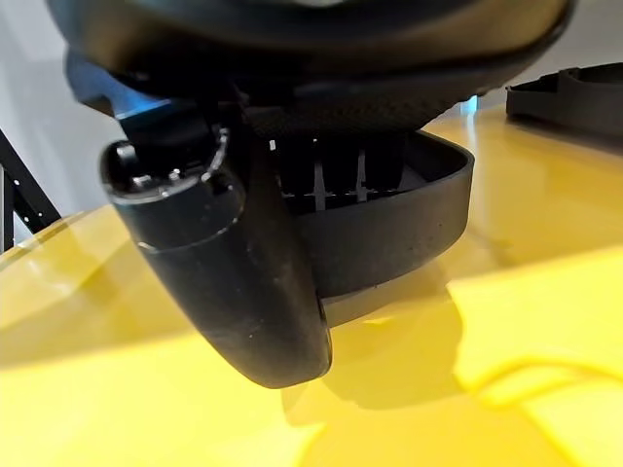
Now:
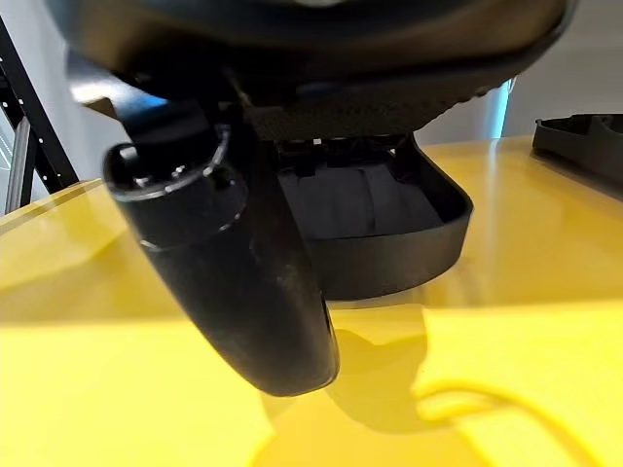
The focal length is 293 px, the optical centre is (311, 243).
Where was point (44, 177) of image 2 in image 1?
[25, 218]
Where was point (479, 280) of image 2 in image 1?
[488, 246]
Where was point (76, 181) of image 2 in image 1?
[58, 218]
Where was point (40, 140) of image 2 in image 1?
[16, 182]
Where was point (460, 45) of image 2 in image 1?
on the gripper
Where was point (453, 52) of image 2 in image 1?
on the gripper
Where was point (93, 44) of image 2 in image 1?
on the gripper
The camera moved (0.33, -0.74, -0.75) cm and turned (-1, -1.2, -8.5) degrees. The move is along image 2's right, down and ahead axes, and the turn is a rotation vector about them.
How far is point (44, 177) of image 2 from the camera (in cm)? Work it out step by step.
In image 1: (25, 218)
Lens distortion: small
Without the rotation = (25, 218) rotated by (1, 1.2, 8.5) degrees = (43, 173)
Shift in y = 173 - 177 = -4 px, too small to triangulate
Depth: about 59.4 cm
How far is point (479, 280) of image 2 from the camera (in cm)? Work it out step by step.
In image 1: (488, 246)
Lens distortion: small
Without the rotation = (488, 246) rotated by (1, 1.2, 8.5) degrees = (494, 268)
Shift in x = 494 - 479 = 15 px
Pixels from centre = 494 - 311 = 183 px
Depth = (focal length * move right - pixels from centre * move ahead) / shift = (293 * 0.33 - 183 * (-0.75)) / 15 = (96.69 - (-137.25)) / 15 = 233.94 / 15 = 15.6 cm
